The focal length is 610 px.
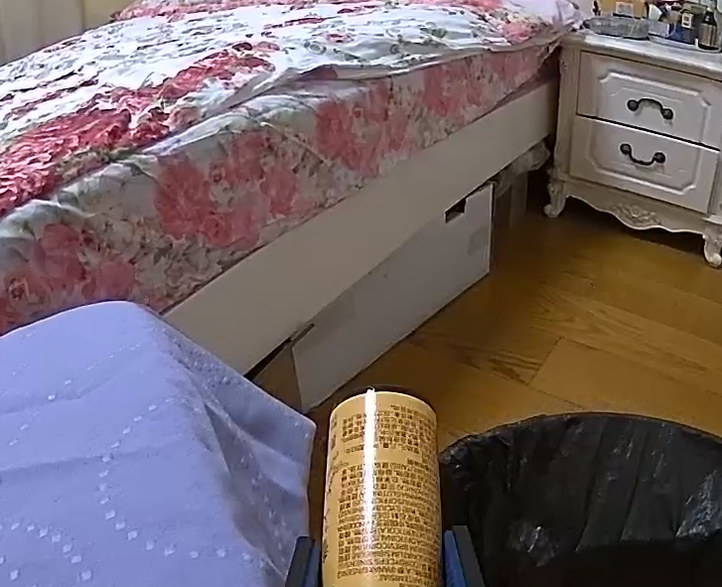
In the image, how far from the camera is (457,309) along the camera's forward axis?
4.489 ft

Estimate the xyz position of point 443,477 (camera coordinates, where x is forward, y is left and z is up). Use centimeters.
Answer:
(28.8, -4.1, -9.0)

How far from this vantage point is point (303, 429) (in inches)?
13.94

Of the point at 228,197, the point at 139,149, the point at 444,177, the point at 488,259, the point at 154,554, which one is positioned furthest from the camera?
the point at 488,259

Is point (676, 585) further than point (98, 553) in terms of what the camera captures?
Yes

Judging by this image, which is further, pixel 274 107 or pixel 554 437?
pixel 274 107

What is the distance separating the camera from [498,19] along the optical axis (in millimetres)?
1235

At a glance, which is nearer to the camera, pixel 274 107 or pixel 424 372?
pixel 274 107

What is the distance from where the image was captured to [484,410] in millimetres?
1095

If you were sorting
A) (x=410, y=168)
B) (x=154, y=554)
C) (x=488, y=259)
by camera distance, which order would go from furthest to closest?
(x=488, y=259)
(x=410, y=168)
(x=154, y=554)

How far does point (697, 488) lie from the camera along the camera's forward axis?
277 millimetres

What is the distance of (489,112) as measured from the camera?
1270mm

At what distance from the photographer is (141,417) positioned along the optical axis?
223mm

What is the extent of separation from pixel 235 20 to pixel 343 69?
0.764m

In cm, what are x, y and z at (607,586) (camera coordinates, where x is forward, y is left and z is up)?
(28.1, -13.4, -15.4)

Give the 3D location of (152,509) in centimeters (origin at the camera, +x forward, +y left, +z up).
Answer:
(18.5, 7.0, -6.9)

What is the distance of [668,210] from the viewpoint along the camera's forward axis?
59.61 inches

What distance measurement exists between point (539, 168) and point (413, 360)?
80.0cm

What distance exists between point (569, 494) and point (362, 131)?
2.379ft

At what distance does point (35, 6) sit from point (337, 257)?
2.568m

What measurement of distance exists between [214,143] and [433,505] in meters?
0.645

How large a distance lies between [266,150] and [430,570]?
0.716 metres

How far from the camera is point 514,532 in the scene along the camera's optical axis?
297mm
